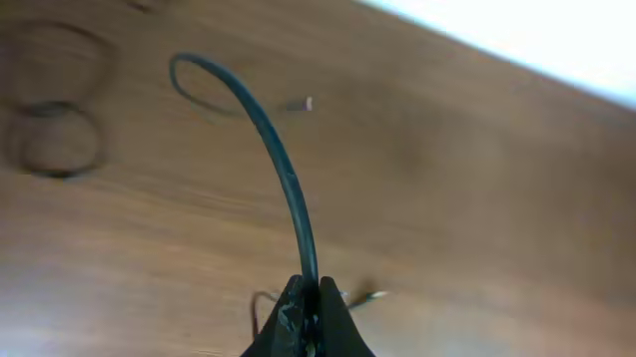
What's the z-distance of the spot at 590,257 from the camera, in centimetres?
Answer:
58 centimetres
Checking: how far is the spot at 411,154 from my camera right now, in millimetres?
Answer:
532 millimetres
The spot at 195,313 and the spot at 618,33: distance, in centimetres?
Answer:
78 centimetres
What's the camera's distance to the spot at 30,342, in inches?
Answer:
14 inches
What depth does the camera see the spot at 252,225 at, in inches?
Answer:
18 inches
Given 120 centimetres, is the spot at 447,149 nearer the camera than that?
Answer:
Yes
